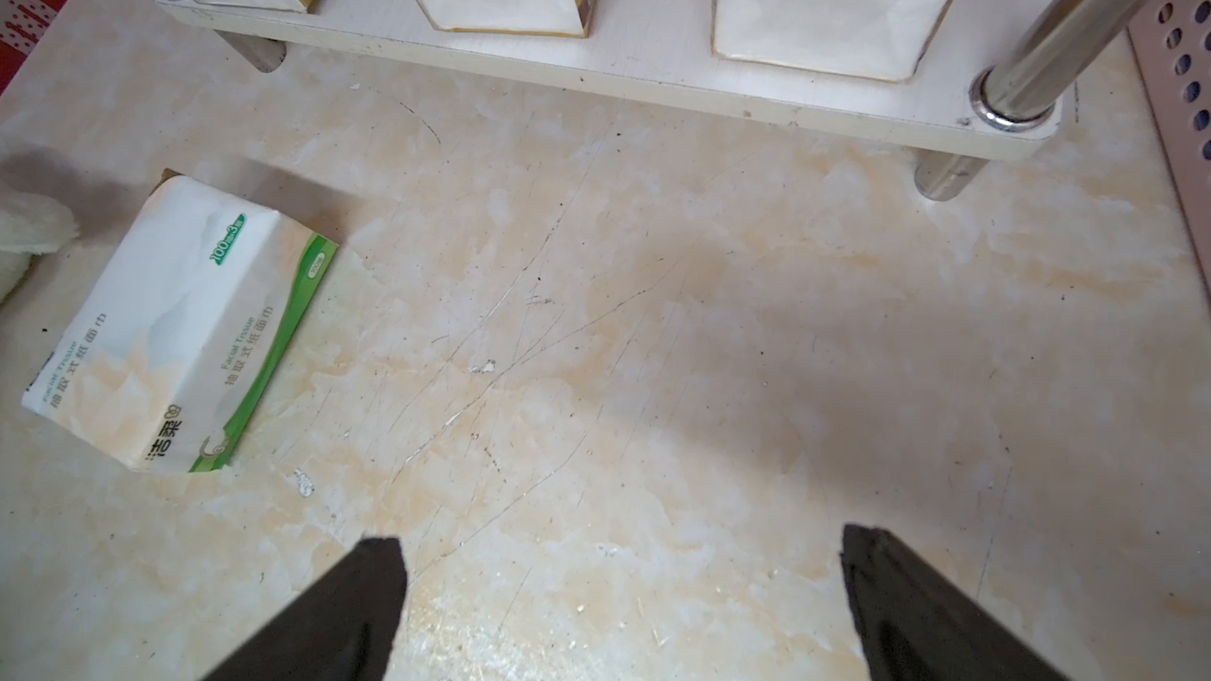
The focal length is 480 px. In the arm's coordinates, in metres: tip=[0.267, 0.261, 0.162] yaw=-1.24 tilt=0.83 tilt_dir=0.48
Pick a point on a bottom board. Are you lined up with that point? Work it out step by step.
Bottom board: at (656, 49)
Where the gripper would land if lowered vertically: (669, 526)
Gap right in the image ≈ 0.004 m
Gap up in the image ≈ 0.203 m
Image right, in the arm's axes = (cos(yaw), sin(yaw)) = (cos(-1.24), sin(-1.24)) = (0.325, -0.946)
Image up, in the arm's axes = (-sin(yaw), cos(yaw)) = (0.946, 0.325)
Move = gap right × image right + gap up × image up = 0.004 × (0.325, -0.946) + 0.203 × (0.946, 0.325) = (0.193, 0.062) m
New position = tip + move = (0.267, 0.261) + (0.193, 0.062) = (0.460, 0.323) m
Distance to move = √(0.193² + 0.062²) = 0.203 m
Lined up (within 0.02 m)? 0.203 ≥ 0.02, so no
